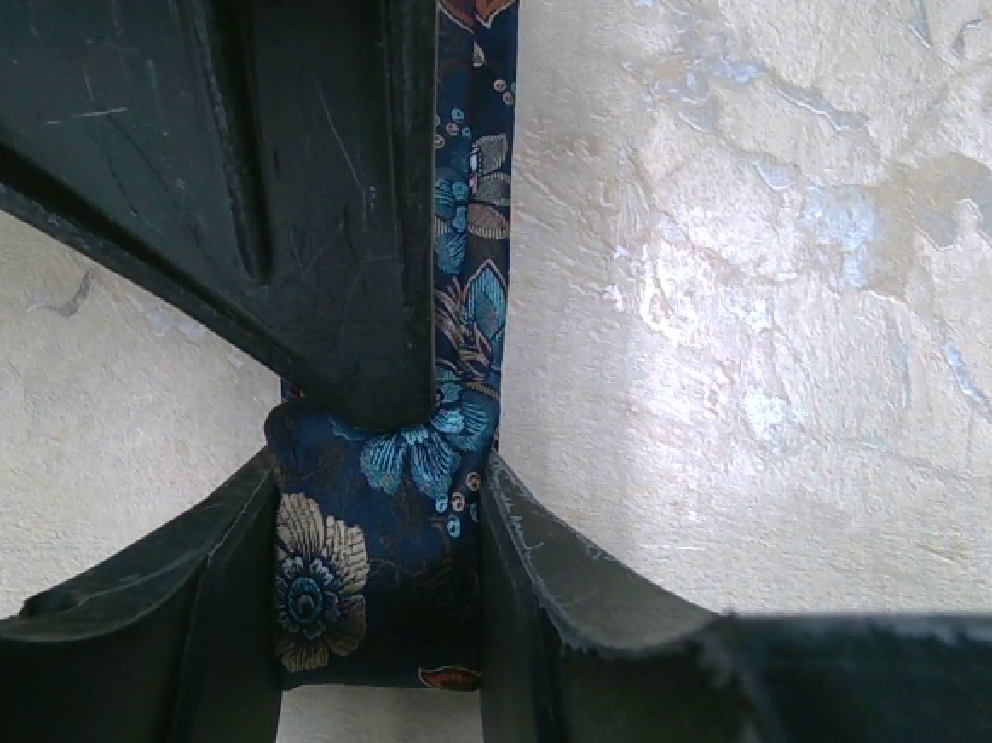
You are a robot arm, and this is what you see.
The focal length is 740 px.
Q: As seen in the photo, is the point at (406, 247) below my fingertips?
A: no
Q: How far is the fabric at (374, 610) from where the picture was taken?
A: 12.2cm
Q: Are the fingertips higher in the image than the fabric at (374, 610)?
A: yes
